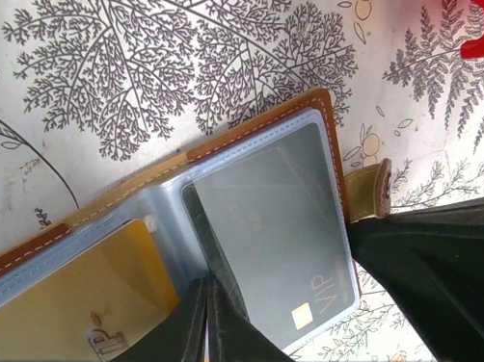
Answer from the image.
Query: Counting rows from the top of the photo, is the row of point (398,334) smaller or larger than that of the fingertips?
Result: larger
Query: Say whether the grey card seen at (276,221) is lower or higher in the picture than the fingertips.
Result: higher
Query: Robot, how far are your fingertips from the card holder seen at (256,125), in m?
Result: approx. 0.059 m
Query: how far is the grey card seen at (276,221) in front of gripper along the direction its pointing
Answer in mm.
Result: approx. 18 mm
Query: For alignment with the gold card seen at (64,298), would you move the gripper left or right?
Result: left
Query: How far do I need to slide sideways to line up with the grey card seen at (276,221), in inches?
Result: right: 1.0 in
